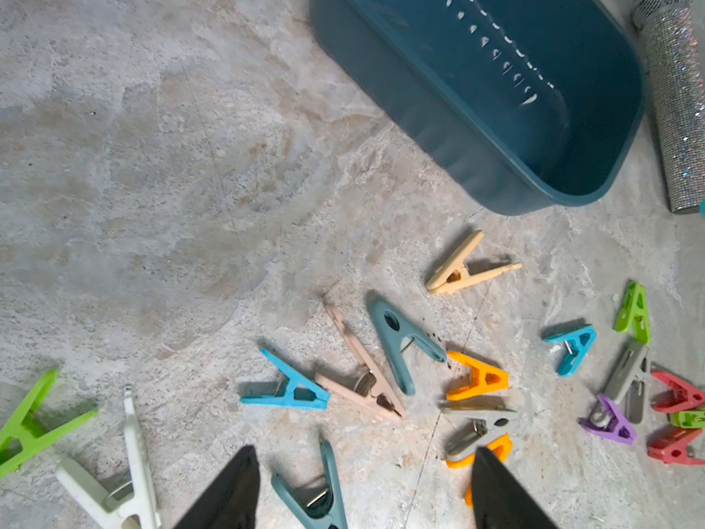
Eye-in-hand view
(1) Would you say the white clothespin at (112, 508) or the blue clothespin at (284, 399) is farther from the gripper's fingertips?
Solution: the white clothespin
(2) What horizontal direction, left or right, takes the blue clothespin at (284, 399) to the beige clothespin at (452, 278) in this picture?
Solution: right
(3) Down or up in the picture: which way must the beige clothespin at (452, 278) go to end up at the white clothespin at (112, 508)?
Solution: down
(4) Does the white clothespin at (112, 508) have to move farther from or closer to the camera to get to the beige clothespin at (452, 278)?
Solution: farther
